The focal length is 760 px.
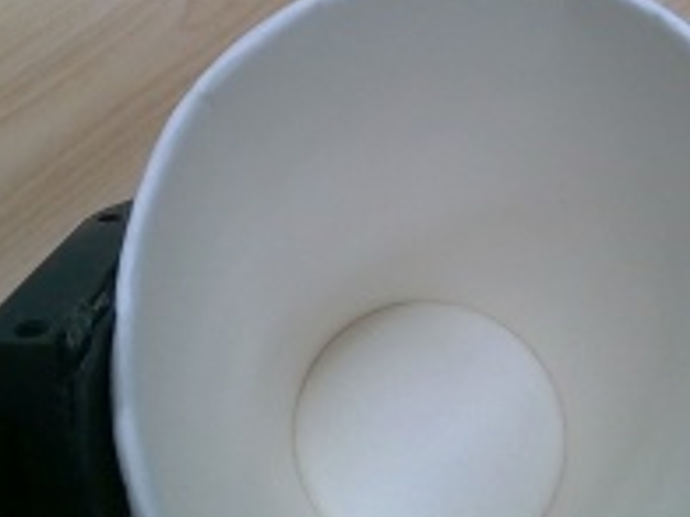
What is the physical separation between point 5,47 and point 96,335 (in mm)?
148

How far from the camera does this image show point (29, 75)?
0.19m

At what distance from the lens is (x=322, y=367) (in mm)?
153

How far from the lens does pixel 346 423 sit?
0.15 metres

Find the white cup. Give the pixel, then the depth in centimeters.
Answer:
[469, 339], 15.1 centimeters

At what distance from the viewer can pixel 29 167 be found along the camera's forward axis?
0.597ft

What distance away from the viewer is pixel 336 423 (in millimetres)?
147

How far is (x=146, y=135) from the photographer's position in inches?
7.31

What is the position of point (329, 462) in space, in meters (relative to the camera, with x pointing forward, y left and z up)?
(0.143, 0.003, -0.038)

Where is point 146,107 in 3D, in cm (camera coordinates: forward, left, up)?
(18.8, 4.9, 3.7)

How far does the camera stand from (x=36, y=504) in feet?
0.24

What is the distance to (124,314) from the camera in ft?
0.24
